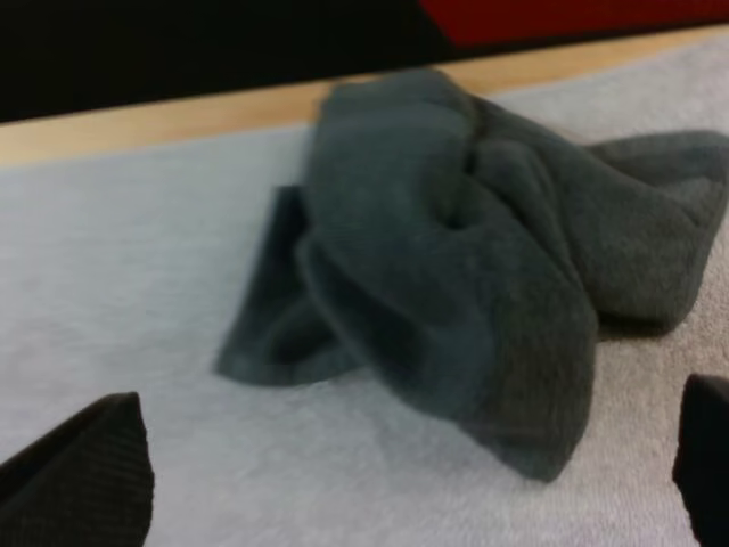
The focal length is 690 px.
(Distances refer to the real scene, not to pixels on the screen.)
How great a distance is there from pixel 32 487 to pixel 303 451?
0.297 metres

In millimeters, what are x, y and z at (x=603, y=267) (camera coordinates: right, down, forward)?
(109, -8, 329)

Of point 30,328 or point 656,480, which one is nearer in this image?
point 656,480

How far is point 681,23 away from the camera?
0.420 m

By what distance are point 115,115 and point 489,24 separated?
26.8 centimetres

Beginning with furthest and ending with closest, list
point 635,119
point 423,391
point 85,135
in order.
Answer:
point 85,135 > point 635,119 > point 423,391

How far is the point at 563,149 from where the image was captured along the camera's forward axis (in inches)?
13.35

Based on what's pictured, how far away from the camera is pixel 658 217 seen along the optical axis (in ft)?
1.097

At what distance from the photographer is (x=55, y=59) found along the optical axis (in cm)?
55.6

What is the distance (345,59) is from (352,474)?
0.280 meters

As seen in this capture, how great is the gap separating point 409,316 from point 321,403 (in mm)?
88

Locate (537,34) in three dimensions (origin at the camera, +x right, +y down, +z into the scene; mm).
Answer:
(104, -158, 442)

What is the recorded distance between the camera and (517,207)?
329mm

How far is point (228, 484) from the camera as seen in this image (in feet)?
1.199

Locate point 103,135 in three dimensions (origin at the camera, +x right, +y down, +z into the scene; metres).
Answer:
(-0.191, -0.106, 0.496)

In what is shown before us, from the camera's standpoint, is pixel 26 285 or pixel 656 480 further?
pixel 26 285

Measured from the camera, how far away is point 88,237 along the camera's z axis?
0.460 metres

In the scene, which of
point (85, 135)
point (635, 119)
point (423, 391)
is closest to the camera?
point (423, 391)

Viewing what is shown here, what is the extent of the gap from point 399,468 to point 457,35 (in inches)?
11.06

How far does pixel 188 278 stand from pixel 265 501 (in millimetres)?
147

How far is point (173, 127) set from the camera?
1.584ft

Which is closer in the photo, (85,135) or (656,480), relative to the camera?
(656,480)

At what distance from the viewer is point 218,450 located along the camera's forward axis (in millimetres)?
375
